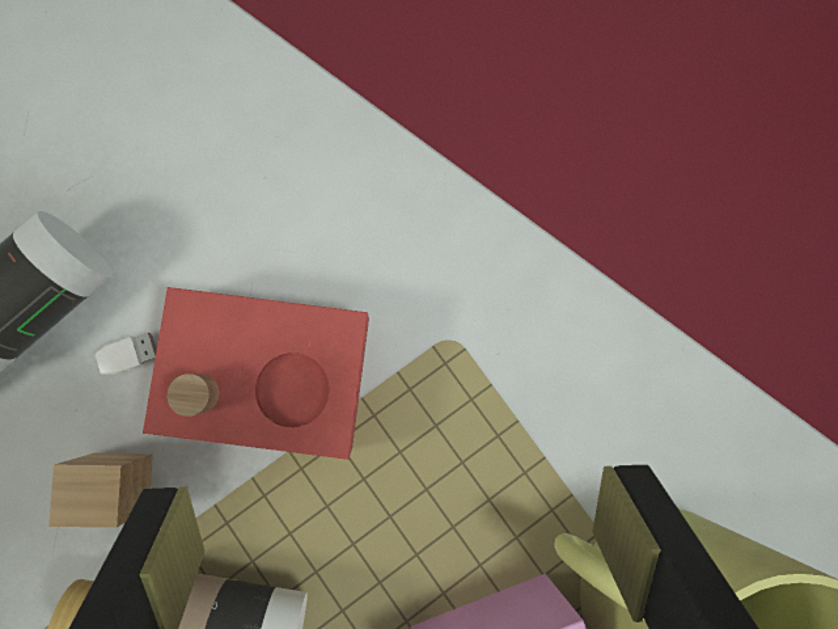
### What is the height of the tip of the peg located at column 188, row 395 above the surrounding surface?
roughly 0.015 m

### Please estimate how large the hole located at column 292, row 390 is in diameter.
roughly 0.035 m

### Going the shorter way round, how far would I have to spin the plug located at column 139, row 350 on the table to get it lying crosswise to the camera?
roughly 20°

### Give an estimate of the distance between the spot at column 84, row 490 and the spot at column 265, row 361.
roughly 0.102 m

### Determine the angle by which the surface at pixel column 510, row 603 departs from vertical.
roughly 0°

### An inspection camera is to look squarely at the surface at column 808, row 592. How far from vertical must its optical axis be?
roughly 90°

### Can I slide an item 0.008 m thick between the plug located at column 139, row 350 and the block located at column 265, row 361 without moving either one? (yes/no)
yes

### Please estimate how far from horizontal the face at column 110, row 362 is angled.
roughly 3°

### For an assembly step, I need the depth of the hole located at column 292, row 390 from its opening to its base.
roughly 0.005 m

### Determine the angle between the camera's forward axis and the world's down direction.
roughly 7°

